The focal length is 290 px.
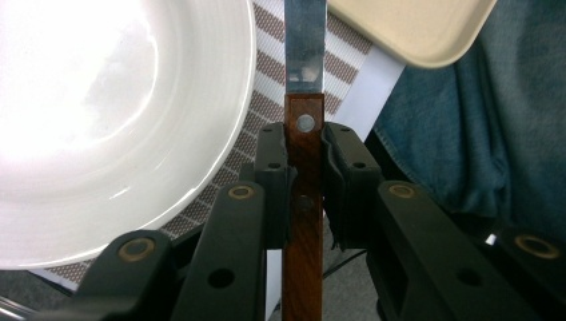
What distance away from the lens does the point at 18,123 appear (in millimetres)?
147

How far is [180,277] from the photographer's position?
0.063 meters

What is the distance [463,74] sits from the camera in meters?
0.278

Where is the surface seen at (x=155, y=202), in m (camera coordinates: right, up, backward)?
(-0.064, -0.021, -0.144)

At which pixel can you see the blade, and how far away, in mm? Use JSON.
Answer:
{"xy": [306, 40], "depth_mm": 98}

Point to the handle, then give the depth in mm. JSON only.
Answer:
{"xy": [305, 221], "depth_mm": 103}

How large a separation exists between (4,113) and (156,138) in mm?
75

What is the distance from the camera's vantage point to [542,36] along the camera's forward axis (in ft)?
0.757

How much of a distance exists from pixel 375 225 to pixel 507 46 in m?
0.263

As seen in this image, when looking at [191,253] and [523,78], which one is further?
[523,78]

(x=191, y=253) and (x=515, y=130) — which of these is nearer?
(x=191, y=253)

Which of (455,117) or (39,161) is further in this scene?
(455,117)

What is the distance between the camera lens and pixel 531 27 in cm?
23.5

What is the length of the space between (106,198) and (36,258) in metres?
0.040

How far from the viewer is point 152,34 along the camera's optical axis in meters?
0.160

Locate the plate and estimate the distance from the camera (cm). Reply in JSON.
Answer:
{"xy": [99, 134], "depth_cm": 15.7}

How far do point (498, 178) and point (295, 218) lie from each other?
0.280 meters

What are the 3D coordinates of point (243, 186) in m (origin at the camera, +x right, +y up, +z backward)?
(-0.011, -0.007, -0.078)

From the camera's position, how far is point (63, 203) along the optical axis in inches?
5.58

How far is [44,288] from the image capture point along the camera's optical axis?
0.535ft
